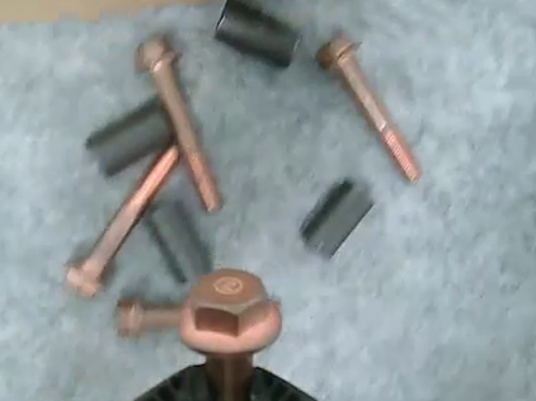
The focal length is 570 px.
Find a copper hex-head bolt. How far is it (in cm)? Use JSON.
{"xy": [155, 53], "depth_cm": 23.8}
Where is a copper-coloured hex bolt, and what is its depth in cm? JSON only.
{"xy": [229, 320], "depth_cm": 12.1}
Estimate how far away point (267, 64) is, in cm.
25.9
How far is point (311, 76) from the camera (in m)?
0.265
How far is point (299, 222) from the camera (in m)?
0.271
